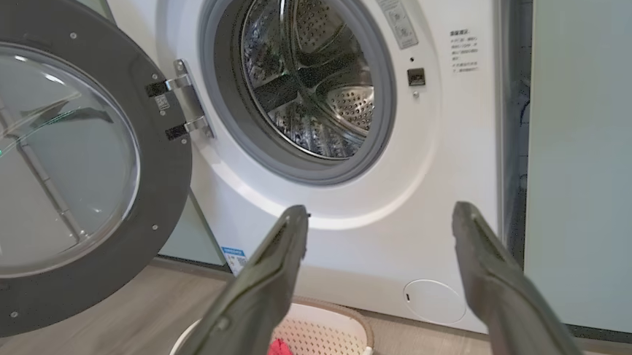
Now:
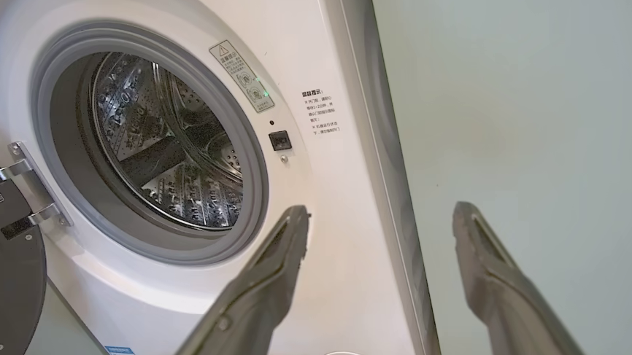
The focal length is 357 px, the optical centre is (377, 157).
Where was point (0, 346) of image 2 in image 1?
[155, 226]
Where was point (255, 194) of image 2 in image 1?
[381, 126]
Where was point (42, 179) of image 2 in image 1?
[197, 94]
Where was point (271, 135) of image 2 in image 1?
[409, 71]
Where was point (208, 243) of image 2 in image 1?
[324, 167]
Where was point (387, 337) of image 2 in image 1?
hidden
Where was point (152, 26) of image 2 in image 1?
out of view
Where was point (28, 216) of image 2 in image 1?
[183, 124]
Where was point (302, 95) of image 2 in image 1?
[450, 34]
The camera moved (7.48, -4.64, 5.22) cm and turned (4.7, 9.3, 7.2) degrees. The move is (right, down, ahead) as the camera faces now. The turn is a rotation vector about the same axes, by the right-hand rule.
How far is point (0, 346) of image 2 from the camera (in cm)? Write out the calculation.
Same point in image 1: (155, 226)
Lens distortion: too large to triangulate
Depth ~ 45.4 cm
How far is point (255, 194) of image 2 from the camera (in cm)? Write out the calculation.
Same point in image 1: (381, 126)
Lens distortion: small
Corrected for the turn = (381, 126) rotated by (-4.7, -9.3, -7.2) degrees = (321, 159)
Disparity in x = 321 - 255 = 66 px
Pixels from centre = 321 - 377 = -56 px
Depth = (focal length * move right - pixels from centre * move ahead) / disparity = (357 * 7.48 - (-56) * 5.22) / 66 = (2670.36 - (-292.32)) / 66 = 2962.68 / 66 = 44.9 cm
